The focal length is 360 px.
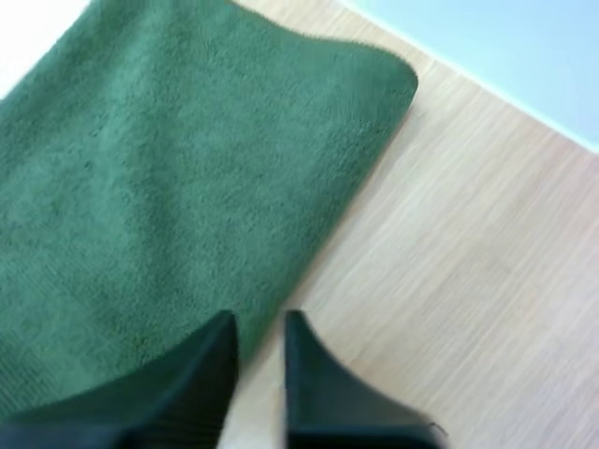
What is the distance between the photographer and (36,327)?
0.541ft

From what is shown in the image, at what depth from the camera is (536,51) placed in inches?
8.25

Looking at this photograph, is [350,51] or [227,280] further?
[350,51]

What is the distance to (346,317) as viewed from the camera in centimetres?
16.9

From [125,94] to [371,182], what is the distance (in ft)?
0.47

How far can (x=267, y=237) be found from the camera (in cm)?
17.2

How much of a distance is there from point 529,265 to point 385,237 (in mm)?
68

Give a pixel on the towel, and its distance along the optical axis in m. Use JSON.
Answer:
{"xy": [169, 187], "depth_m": 0.184}

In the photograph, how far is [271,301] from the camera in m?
0.17

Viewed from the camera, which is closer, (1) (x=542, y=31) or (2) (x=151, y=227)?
(2) (x=151, y=227)

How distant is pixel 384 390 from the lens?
0.511 feet

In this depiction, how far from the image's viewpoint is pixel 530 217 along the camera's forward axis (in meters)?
0.18

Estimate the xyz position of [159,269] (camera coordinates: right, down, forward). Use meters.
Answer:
(-0.068, 0.020, 0.170)

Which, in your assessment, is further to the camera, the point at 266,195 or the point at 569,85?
the point at 569,85

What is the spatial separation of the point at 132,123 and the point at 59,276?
86 mm

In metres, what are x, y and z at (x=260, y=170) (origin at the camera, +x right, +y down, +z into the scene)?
(-0.022, -0.029, 0.184)

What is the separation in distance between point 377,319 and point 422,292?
0.03 meters

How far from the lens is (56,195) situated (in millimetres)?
188
